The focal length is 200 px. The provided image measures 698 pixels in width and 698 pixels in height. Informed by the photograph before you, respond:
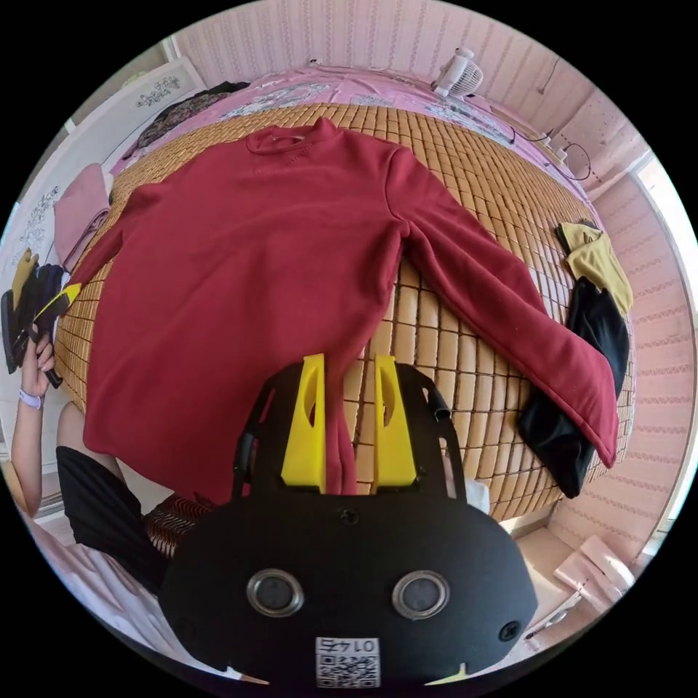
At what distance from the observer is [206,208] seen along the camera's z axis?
0.566 feet

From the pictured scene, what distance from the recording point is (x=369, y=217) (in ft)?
0.581

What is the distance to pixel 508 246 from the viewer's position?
0.632 feet

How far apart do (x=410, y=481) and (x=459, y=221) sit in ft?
0.848

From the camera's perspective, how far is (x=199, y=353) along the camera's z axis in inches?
6.23

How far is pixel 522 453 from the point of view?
16.5cm

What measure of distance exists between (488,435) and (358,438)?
132mm

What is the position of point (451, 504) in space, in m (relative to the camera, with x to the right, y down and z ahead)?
(0.029, 0.042, 0.045)

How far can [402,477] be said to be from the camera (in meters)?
0.058

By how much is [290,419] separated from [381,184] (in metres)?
0.253

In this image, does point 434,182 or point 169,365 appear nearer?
point 169,365

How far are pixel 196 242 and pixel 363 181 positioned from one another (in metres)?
0.201

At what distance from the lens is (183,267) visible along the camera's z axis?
163mm

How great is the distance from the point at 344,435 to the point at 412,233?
196 millimetres

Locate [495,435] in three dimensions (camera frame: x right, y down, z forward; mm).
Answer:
(146, 81, 167)

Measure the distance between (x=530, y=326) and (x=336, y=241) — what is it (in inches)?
8.02

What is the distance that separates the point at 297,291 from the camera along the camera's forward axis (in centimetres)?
16.7

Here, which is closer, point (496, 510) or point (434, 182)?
point (496, 510)

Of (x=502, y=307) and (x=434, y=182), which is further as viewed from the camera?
(x=434, y=182)

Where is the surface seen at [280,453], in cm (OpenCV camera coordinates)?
(-2.6, 3.5, 6.5)

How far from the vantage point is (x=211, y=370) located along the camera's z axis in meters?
0.157
